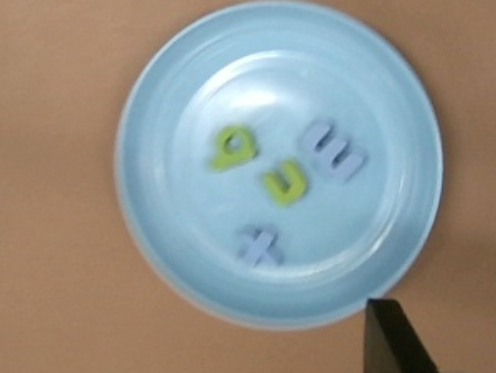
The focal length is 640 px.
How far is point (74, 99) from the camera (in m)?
0.443
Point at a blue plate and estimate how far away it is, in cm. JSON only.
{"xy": [279, 144], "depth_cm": 40.8}
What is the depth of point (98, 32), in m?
0.438
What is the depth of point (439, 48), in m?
0.390
